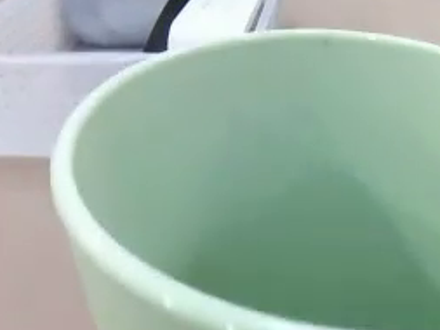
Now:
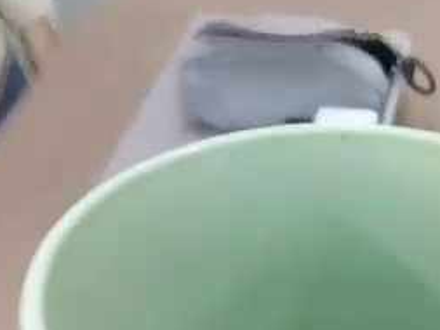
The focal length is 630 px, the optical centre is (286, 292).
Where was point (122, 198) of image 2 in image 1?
moved
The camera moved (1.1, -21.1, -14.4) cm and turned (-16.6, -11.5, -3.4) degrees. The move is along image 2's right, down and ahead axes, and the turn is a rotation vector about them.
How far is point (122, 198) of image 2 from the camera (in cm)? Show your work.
Match in image 1: it moved, so can't triangulate
Depth ≈ 10.1 cm
